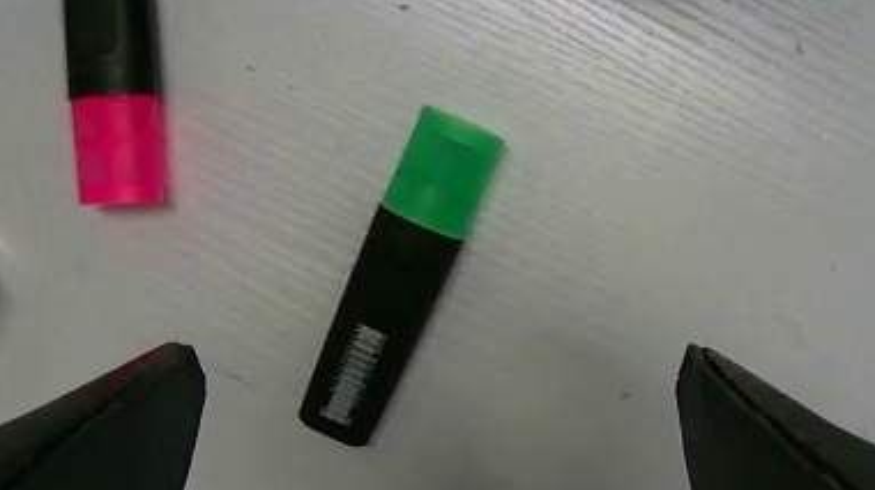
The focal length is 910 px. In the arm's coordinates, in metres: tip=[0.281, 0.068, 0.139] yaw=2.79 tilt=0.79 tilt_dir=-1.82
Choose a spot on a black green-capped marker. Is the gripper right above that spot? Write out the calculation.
Black green-capped marker: pixel (422, 224)
Where the gripper would land: (500, 279)
Offset right in the image ≈ -0.021 m
Offset up in the image ≈ 0.018 m
Image right, in the arm's axes = (cos(yaw), sin(yaw)) = (cos(2.79), sin(2.79)) = (-0.939, 0.344)
Image up, in the arm's axes = (-sin(yaw), cos(yaw)) = (-0.344, -0.939)
Move = offset right * image right + offset up * image up = -0.021 * (-0.939, 0.344) + 0.018 * (-0.344, -0.939) = (0.014, -0.024) m
Goal = tip + move = (0.281, 0.068) + (0.014, -0.024) = (0.295, 0.044) m
Length of the move = sqrt(0.014^2 + (-0.024)^2) = 0.028 m
Lined up (within 0.02 m)? 0.028 >= 0.02, so no
